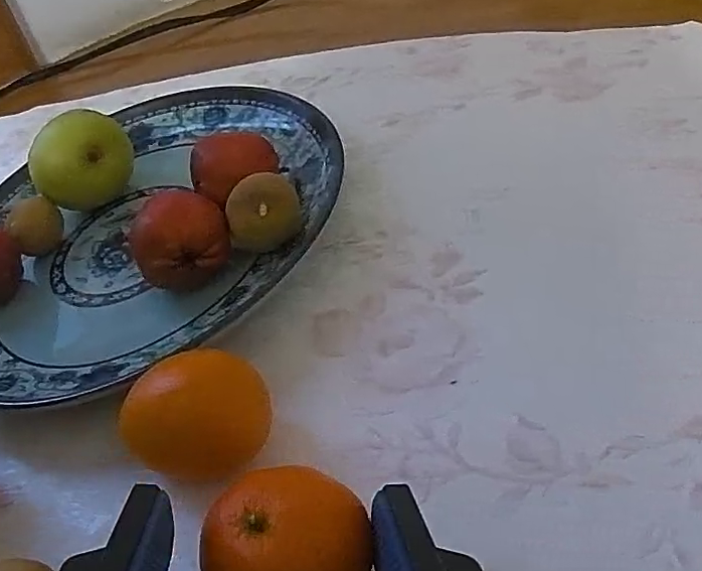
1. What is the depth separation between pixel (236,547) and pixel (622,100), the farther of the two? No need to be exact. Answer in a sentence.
It's 13 centimetres farther away.
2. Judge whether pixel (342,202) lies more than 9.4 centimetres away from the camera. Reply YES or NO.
YES
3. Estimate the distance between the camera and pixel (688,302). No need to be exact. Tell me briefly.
Estimated at 16 centimetres.
